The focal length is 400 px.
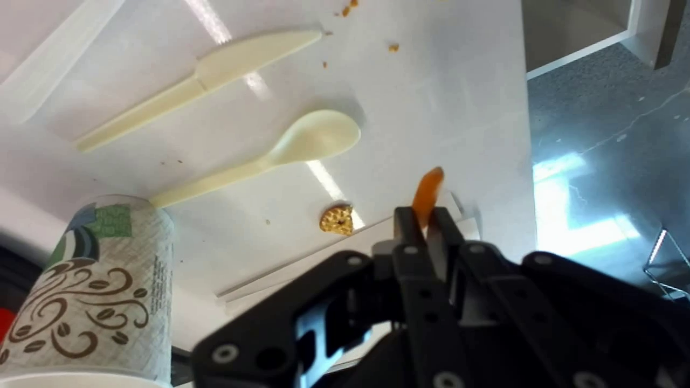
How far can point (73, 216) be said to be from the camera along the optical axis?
9.83 inches

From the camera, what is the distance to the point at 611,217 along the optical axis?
1.913m

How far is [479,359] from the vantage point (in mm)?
84

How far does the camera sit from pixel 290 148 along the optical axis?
0.238m

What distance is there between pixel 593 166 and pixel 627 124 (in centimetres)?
22.2

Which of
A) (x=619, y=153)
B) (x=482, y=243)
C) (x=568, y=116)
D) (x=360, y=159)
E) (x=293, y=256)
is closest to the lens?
(x=482, y=243)

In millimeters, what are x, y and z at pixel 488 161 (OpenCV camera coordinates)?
(99, -24, 279)

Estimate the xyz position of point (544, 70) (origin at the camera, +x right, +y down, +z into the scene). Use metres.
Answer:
(0.270, -0.171, 0.544)

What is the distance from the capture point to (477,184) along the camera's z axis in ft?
0.970

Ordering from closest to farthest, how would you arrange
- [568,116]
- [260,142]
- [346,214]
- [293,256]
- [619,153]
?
[260,142] < [346,214] < [293,256] < [568,116] < [619,153]

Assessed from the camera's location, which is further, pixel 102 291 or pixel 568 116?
pixel 568 116

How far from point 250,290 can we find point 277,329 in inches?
11.08

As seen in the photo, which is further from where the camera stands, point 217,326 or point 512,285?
point 217,326

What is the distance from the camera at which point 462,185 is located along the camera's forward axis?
0.295 metres

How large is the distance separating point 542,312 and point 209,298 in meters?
0.333

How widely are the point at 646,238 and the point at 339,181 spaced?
2457 millimetres

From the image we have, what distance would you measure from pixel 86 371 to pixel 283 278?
0.185 m

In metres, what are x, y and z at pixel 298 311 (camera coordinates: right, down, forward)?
(-0.012, 0.029, 0.097)

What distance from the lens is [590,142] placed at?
149.1cm

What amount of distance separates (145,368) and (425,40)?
0.701ft

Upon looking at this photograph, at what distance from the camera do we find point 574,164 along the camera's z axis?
157.4cm

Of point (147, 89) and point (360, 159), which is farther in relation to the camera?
point (360, 159)

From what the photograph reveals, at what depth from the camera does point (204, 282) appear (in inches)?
13.54
